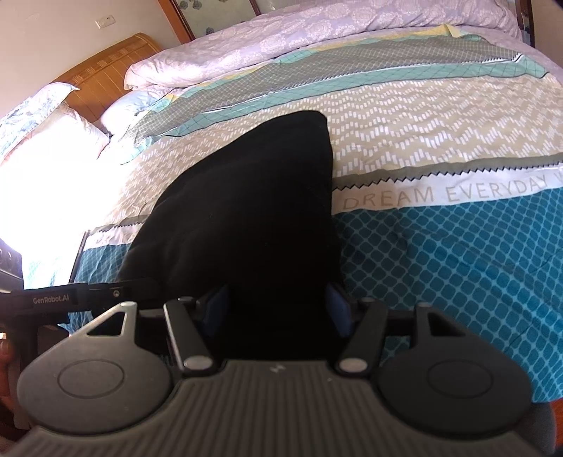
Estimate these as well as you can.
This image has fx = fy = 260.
**Question:** Does this frame include the wooden headboard?
**Answer:** Yes

**Question:** farther from camera: the lilac quilt near 317,38 or pixel 386,166?
**Answer:** lilac quilt near 317,38

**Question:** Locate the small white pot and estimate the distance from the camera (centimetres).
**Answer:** Not in this picture

